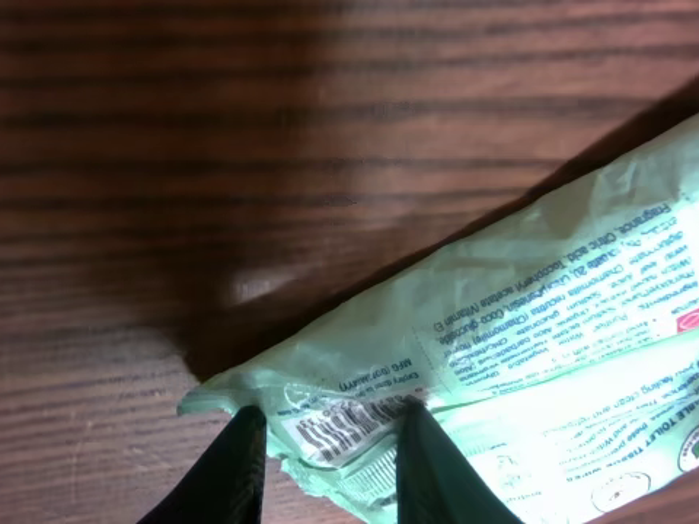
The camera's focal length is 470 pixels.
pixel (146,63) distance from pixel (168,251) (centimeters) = 3.0
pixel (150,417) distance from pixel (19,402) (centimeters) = 2.4
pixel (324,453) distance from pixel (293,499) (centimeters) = 3.1
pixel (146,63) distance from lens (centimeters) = 6.4
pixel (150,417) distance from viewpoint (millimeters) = 95
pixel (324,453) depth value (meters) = 0.097
